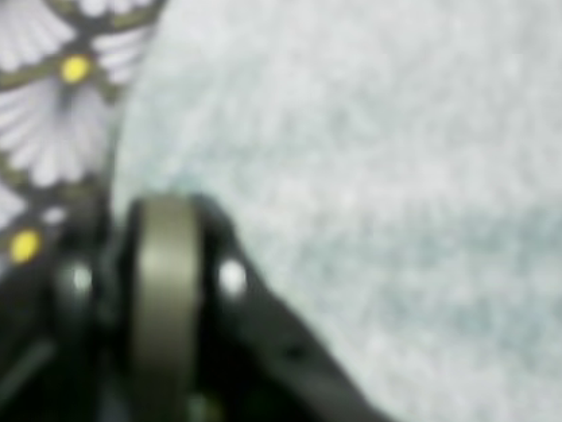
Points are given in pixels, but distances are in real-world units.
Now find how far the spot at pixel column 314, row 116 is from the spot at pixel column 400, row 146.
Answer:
About 1.9 centimetres, straight-line.
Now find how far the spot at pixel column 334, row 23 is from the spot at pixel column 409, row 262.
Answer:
About 5.4 centimetres, straight-line.
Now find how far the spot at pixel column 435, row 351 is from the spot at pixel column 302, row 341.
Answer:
About 6.9 centimetres, straight-line.
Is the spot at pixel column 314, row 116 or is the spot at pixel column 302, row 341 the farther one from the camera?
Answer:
Farther: the spot at pixel column 314, row 116
